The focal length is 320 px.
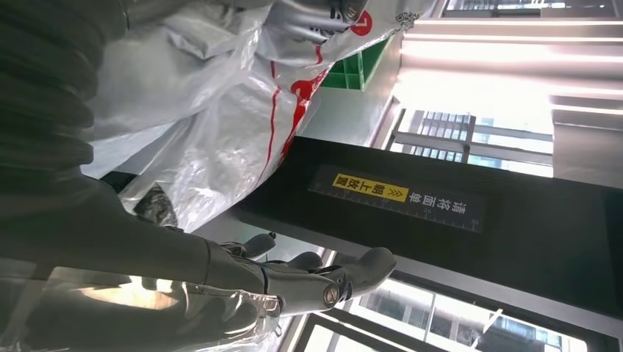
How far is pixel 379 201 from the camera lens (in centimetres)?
37.7

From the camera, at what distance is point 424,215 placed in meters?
0.352

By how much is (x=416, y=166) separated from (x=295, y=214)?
162 mm

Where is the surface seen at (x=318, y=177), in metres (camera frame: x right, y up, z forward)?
(0.011, 0.004, 0.418)

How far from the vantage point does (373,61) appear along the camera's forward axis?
1.964 feet

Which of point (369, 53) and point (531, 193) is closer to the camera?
point (531, 193)

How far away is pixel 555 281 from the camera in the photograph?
0.283 meters

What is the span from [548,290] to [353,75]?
0.413 metres

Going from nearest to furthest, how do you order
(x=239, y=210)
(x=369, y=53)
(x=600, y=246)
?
(x=600, y=246) → (x=239, y=210) → (x=369, y=53)

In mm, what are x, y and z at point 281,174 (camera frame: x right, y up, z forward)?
(-39, 8, 435)

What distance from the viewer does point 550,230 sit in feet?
1.018

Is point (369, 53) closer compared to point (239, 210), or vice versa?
point (239, 210)

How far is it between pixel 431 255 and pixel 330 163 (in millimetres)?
176

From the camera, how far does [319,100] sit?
0.612 metres

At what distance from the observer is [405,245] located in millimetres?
336

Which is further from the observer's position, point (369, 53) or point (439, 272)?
point (369, 53)

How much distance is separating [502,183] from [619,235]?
10.6cm

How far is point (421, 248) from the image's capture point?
1.083 ft

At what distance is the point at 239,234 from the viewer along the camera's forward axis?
0.466 meters

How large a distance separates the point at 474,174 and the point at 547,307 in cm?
15.1

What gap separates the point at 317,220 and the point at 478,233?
175 millimetres

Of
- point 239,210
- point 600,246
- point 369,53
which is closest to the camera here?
point 600,246

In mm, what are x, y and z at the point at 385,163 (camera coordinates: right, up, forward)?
(97, 21, 410)
